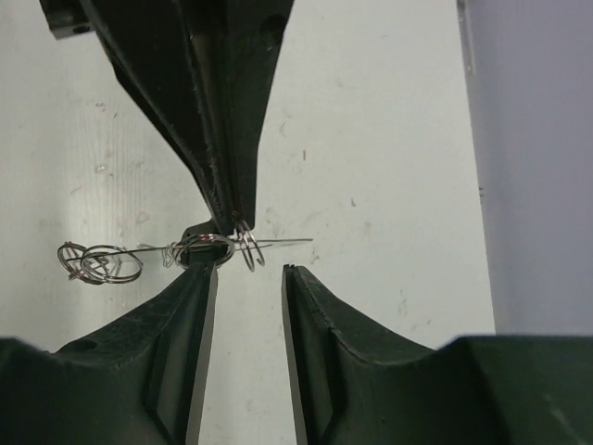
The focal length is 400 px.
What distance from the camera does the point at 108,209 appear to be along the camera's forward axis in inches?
14.07

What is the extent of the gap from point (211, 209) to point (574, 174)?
656mm

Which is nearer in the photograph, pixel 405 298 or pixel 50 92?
pixel 50 92

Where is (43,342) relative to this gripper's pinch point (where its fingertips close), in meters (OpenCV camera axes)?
(-0.193, 0.082, 0.165)

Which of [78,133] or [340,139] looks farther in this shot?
[340,139]

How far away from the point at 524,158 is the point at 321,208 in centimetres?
39.5

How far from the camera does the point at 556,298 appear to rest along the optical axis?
64.6cm

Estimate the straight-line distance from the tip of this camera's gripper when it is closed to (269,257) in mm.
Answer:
304

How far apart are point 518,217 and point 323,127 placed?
0.388 metres

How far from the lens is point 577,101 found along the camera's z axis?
623 millimetres

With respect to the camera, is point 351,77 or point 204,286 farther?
point 351,77

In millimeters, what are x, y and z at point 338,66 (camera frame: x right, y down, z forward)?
(56, -212, 552)

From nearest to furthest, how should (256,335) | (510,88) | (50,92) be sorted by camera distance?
(50,92) → (256,335) → (510,88)

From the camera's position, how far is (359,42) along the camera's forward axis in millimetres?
583

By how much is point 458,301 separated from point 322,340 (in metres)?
0.611

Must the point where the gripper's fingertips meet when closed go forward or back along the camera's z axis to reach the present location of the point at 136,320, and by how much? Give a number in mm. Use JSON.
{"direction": "back", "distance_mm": 62}

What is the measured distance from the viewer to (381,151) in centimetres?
57.7

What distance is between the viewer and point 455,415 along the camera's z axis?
1.25 inches

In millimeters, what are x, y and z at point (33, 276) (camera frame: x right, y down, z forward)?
(-221, 46, 315)

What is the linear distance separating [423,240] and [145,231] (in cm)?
40.1

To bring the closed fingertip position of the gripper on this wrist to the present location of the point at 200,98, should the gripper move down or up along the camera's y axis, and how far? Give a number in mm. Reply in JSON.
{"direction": "up", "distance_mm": 52}

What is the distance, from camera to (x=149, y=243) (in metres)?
0.375

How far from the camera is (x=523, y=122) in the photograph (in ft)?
2.261

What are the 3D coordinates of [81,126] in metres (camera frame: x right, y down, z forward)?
(-0.199, -0.089, 0.352)

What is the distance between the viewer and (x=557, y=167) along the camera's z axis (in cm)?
64.6

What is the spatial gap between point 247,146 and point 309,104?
1.342 ft

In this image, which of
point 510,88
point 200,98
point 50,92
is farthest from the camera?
point 510,88
